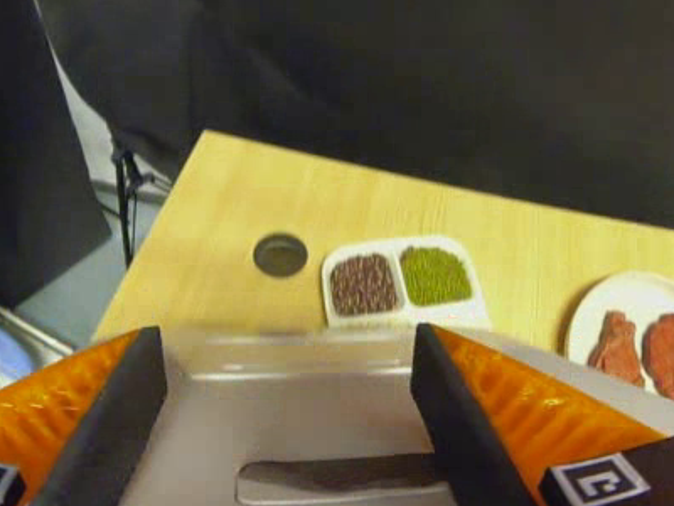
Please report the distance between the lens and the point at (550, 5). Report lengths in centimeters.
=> roughly 44.3 centimeters
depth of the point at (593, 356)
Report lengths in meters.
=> roughly 0.516 meters
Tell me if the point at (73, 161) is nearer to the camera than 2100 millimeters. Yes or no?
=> yes
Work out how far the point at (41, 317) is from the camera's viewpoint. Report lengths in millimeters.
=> roughly 1150 millimeters
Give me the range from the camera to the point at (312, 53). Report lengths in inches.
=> roughly 23.9 inches
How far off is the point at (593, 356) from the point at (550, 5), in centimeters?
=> roughly 40.3 centimeters
